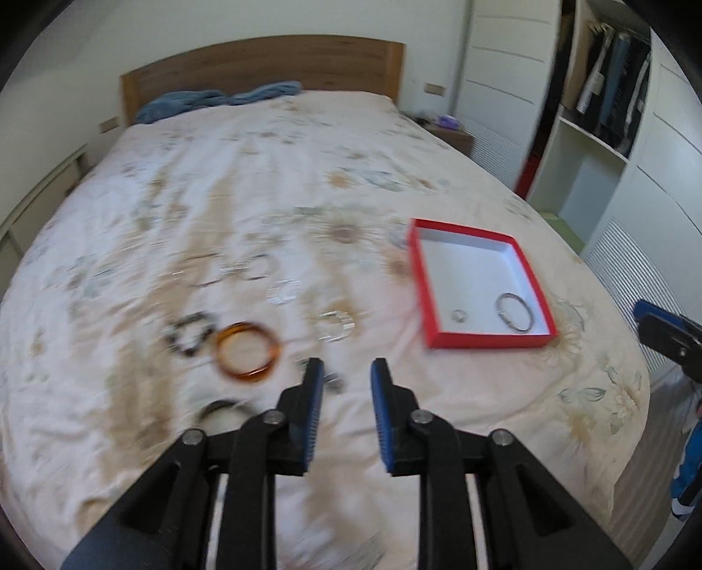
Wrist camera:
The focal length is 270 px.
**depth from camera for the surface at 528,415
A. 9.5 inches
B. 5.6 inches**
A

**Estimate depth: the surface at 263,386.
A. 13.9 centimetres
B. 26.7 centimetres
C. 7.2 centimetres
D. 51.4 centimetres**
B

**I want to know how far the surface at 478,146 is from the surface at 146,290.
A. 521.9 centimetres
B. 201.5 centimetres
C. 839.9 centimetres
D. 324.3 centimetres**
B

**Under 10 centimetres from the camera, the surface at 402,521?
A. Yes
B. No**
B

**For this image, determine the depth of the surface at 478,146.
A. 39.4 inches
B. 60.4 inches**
B

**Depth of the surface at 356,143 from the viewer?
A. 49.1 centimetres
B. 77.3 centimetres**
B

